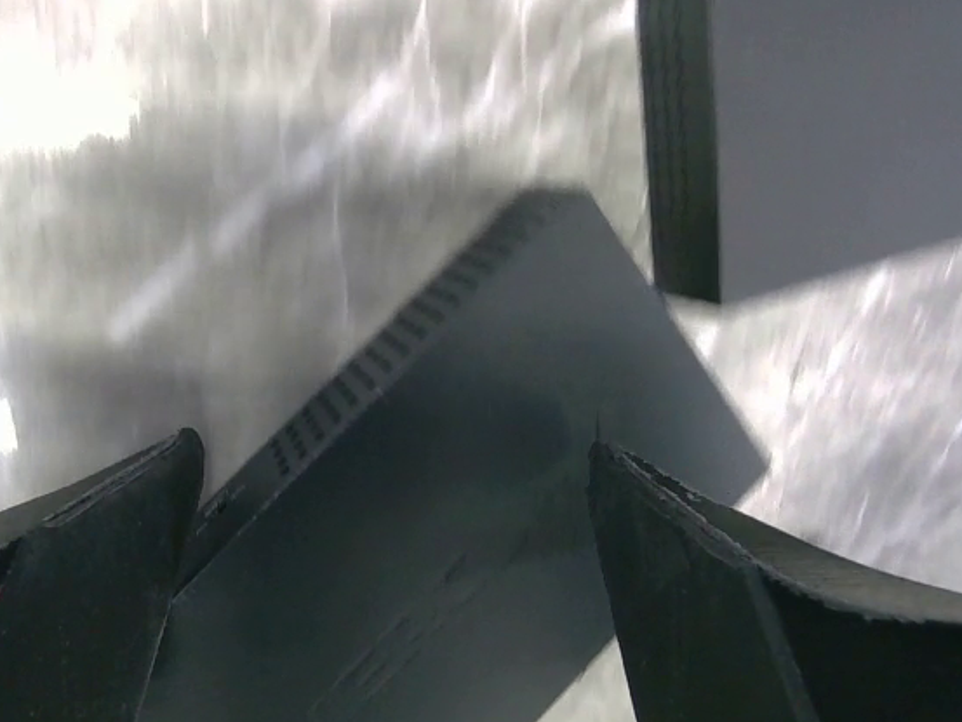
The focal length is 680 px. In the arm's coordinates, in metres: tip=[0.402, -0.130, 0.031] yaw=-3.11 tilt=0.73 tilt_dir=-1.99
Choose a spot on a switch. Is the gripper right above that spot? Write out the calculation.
Switch: pixel (456, 526)
Spot straight below the gripper: (391, 454)
Error right in the image: about 0.013 m
Error up in the image: about -0.016 m
Image right, in the arm's axes = (cos(yaw), sin(yaw)) = (cos(-3.11), sin(-3.11)) = (-1.000, -0.032)
Image up, in the arm's axes = (-sin(yaw), cos(yaw)) = (0.032, -1.000)
Move = error right * image right + error up * image up = 0.013 * (-1.000, -0.032) + (-0.016) * (0.032, -1.000) = (-0.014, 0.016) m
New position = tip + move = (0.402, -0.130) + (-0.014, 0.016) = (0.388, -0.114) m
Length of the move = sqrt((-0.014)^2 + 0.016^2) = 0.021 m
Lined up (within 0.02 m)? 0.021 >= 0.02, so no
